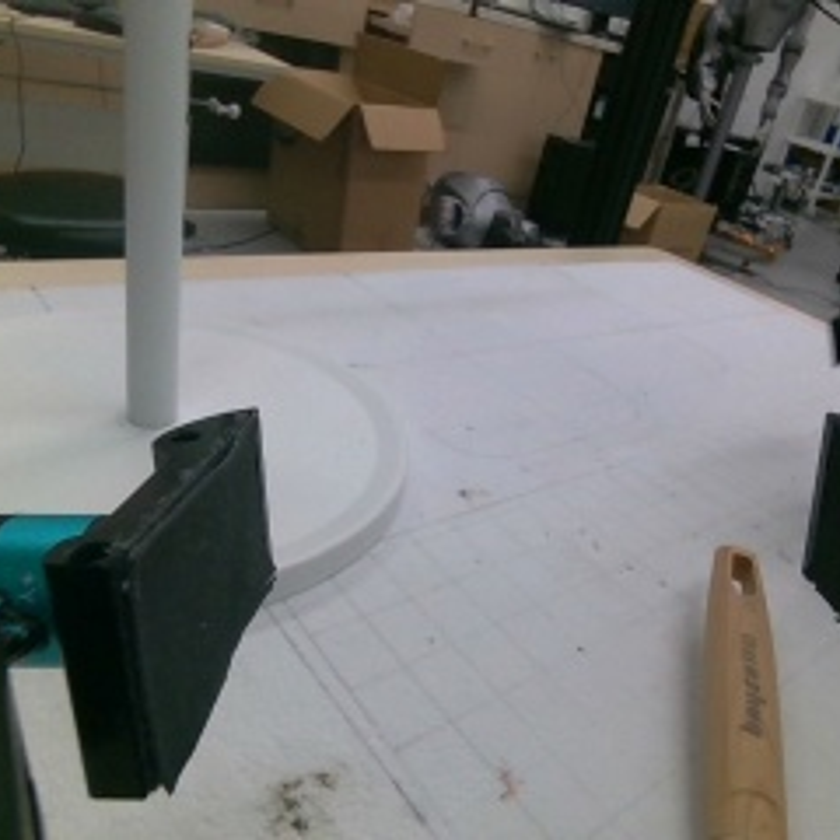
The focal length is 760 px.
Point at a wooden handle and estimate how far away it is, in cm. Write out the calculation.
Position in the image: (747, 750)
Edges: (709, 693), (775, 692)
Size in the image = √((775 - 709)² + (693 - 692)²) = 66 px
True size ≈ 2.0 cm
Distance = focal length · true size / size in the image = 760 · 2.0 / 66 = 23.0 cm
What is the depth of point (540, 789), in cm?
20.9
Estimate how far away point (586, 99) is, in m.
3.424
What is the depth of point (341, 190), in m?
2.291
